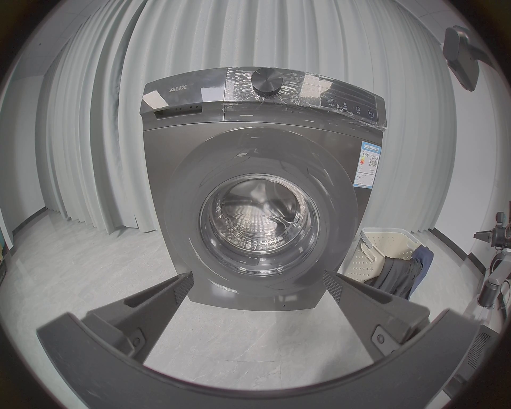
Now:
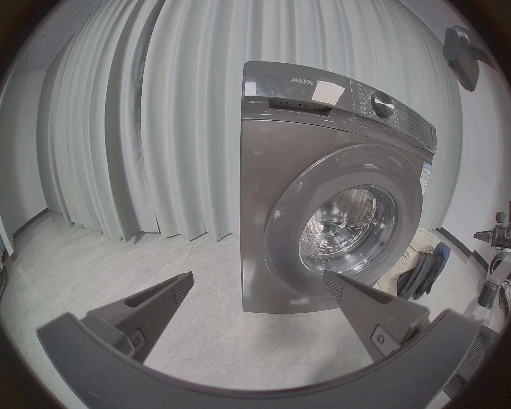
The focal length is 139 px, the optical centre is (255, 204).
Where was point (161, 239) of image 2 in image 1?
[139, 234]
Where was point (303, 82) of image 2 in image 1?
[178, 89]
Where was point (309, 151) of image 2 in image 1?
[188, 148]
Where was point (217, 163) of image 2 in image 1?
hidden
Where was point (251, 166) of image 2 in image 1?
[152, 167]
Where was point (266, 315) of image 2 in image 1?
[211, 307]
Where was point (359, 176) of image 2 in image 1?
[236, 165]
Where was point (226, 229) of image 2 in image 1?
hidden
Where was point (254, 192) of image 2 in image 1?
[158, 188]
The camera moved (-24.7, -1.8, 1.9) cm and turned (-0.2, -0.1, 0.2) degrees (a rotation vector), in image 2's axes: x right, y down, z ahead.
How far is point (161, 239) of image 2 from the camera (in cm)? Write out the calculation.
In image 1: (139, 234)
Lens distortion: too large to triangulate
Estimated depth ≈ 93.9 cm
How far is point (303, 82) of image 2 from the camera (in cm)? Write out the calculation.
In image 1: (178, 89)
Lens distortion: too large to triangulate
Estimated depth ≈ 19.3 cm
